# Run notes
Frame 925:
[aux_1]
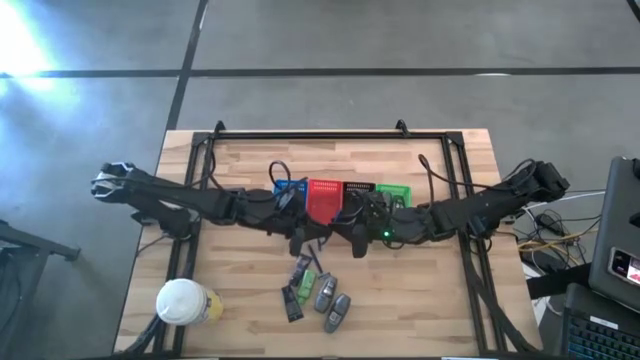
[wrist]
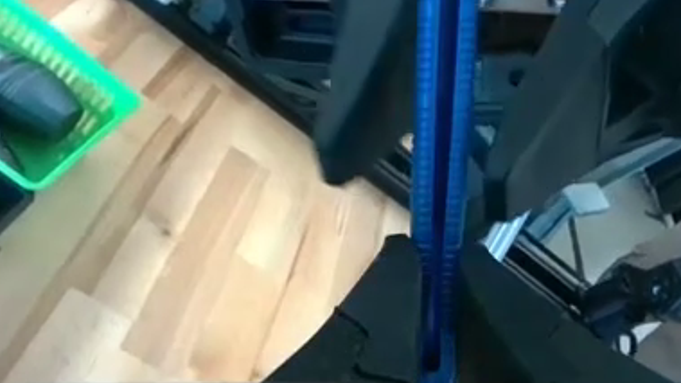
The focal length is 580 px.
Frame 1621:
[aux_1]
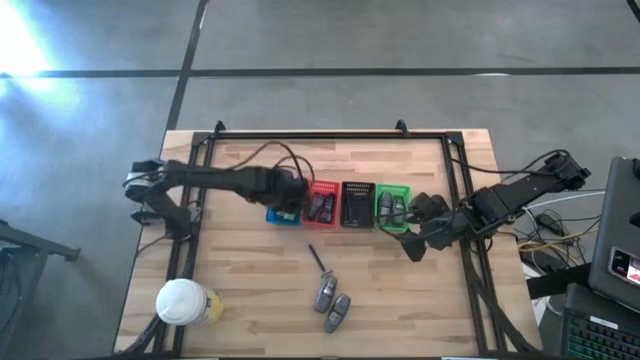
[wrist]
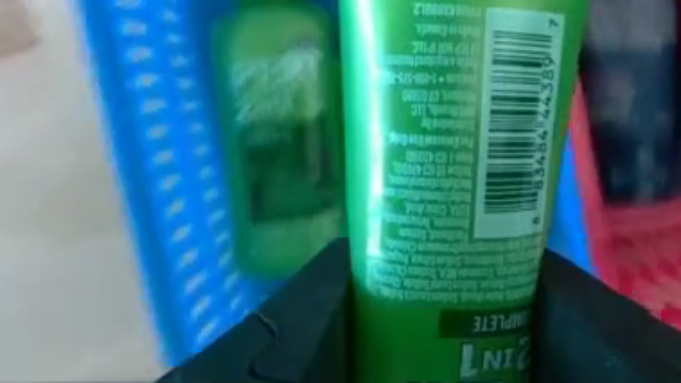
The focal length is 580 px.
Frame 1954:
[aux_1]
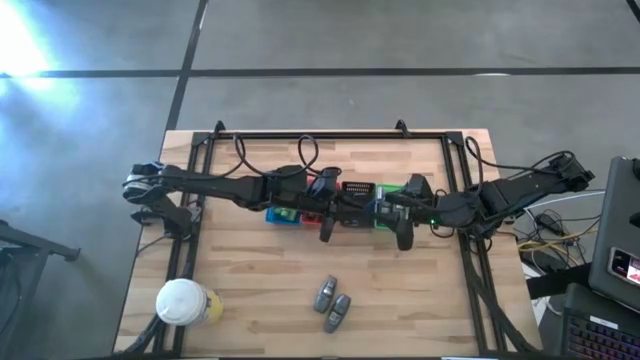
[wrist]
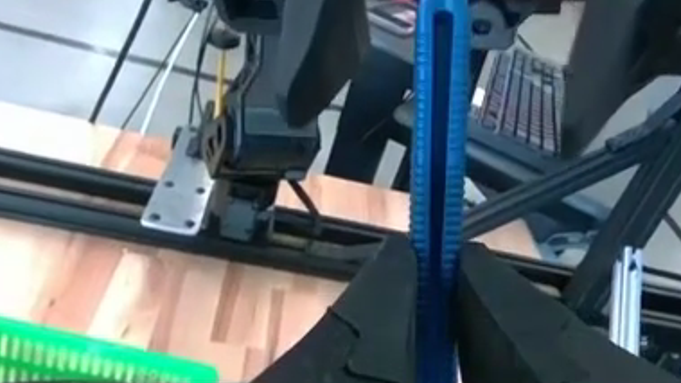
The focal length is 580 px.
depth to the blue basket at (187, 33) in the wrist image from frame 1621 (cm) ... 17.6
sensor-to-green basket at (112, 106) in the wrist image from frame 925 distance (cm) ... 41.2
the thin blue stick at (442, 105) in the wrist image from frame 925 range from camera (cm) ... 9.3
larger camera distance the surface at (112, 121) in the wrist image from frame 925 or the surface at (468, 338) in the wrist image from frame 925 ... surface at (112, 121) in the wrist image from frame 925
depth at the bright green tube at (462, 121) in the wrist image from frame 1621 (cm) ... 7.3
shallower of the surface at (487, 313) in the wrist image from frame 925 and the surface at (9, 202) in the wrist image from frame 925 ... surface at (487, 313) in the wrist image from frame 925
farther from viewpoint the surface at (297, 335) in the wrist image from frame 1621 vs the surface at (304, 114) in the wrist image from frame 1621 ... surface at (304, 114) in the wrist image from frame 1621
